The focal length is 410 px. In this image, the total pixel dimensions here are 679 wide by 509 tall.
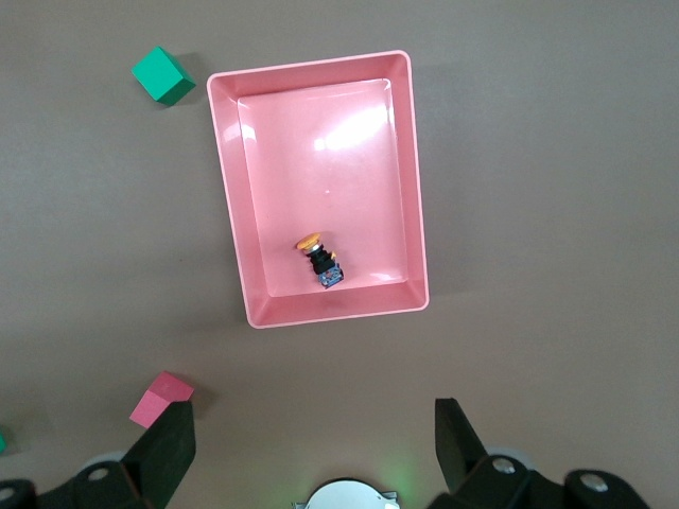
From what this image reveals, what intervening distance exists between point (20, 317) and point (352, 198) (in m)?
0.56

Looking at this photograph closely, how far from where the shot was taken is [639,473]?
713 mm

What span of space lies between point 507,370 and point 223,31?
669mm

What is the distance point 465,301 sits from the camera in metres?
0.64

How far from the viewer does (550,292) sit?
64.0 centimetres

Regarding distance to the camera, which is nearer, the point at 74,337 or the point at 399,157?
the point at 399,157

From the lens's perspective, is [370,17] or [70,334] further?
[70,334]

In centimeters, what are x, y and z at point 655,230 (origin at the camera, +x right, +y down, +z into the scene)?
(47.6, -3.9, 61.7)

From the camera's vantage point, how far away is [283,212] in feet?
2.01

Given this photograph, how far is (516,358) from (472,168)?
317 mm

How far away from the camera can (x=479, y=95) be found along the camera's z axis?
1.888 feet

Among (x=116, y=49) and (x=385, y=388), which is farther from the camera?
(x=385, y=388)

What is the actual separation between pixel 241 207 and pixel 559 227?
47.0 cm

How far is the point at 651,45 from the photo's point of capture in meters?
0.56

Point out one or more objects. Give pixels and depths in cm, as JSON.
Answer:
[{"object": "bin", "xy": [308, 67], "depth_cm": 49.0}]

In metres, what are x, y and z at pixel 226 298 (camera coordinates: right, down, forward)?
(-0.181, 0.066, 0.644)

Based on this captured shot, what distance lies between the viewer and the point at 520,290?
63.9 cm

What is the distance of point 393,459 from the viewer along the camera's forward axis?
2.324ft
